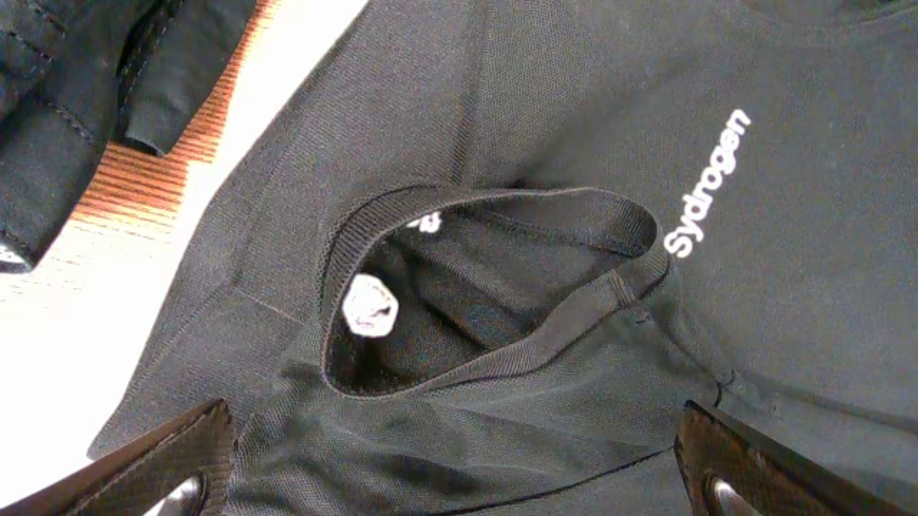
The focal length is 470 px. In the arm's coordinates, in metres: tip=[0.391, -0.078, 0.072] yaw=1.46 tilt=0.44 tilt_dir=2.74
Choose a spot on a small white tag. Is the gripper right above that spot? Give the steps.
Small white tag: at (370, 303)
Going straight down, the gripper lands at: (432, 354)
Error right in the picture ≈ -0.018 m
Error up in the picture ≈ 0.020 m
Picture right, in the arm's axes = (cos(yaw), sin(yaw)) = (cos(1.46), sin(1.46)) = (0.111, 0.994)
Picture up, in the arm's axes = (-sin(yaw), cos(yaw)) = (-0.994, 0.111)
Move = error right × picture right + error up × picture up = -0.018 × (0.111, 0.994) + 0.020 × (-0.994, 0.111) = (-0.022, -0.016) m
New position = tip + move = (0.391, -0.078) + (-0.022, -0.016) = (0.369, -0.094) m
Length of the move = √((-0.022)² + (-0.016)²) = 0.027 m
Lined up (within 0.02 m)? 0.027 ≥ 0.02, so no
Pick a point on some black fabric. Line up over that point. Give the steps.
Black fabric: at (112, 65)
Going straight down, the gripper lands at: (432, 354)
Error right in the picture ≈ -0.092 m
Error up in the picture ≈ 0.086 m
Picture right, in the arm's axes = (cos(yaw), sin(yaw)) = (cos(1.46), sin(1.46)) = (0.111, 0.994)
Picture up, in the arm's axes = (-sin(yaw), cos(yaw)) = (-0.994, 0.111)
Move = error right × picture right + error up × picture up = -0.092 × (0.111, 0.994) + 0.086 × (-0.994, 0.111) = (-0.096, -0.082) m
New position = tip + move = (0.391, -0.078) + (-0.096, -0.082) = (0.295, -0.160) m
Length of the move = √((-0.096)² + (-0.082)²) = 0.126 m
Lined up already (within 0.02 m)? 0.126 ≥ 0.02, so no
